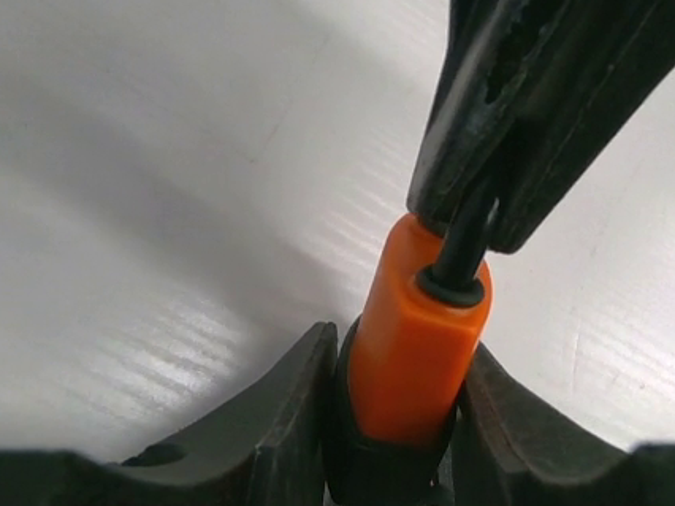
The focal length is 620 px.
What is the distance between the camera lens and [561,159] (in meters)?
0.08

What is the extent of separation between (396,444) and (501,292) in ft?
0.26

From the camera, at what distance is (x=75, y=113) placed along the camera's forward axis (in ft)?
0.48

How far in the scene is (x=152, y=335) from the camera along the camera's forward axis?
139 millimetres

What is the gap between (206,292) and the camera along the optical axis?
14.6cm

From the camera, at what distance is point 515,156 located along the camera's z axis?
87 millimetres

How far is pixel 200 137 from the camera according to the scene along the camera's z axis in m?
0.15

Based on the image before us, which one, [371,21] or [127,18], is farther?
[371,21]

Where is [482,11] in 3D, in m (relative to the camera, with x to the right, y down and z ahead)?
(0.019, -0.031, 0.078)

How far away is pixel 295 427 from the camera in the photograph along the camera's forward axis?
0.09 meters

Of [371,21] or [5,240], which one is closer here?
[5,240]

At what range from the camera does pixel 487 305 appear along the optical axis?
0.10 m

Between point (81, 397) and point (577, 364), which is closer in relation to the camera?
point (81, 397)

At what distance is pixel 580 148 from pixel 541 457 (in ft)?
0.13

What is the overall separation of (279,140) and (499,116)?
9.0cm

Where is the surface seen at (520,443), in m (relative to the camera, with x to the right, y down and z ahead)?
(0.023, 0.024, 0.076)

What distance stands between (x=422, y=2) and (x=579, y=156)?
0.13m
